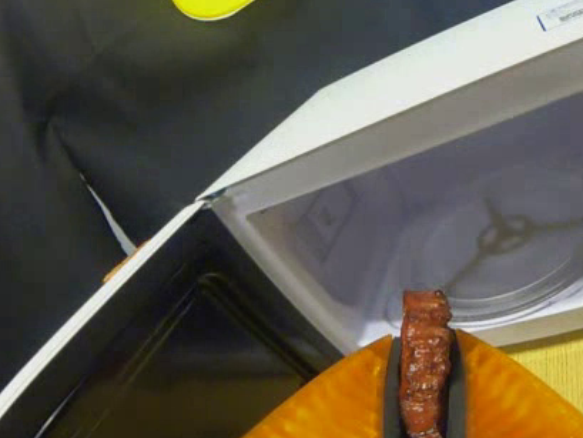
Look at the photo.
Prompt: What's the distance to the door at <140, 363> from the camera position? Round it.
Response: about 0.25 m

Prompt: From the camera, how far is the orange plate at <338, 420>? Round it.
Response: about 0.10 m

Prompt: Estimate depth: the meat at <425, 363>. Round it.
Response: about 0.12 m

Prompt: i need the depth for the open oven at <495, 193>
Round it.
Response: about 0.45 m

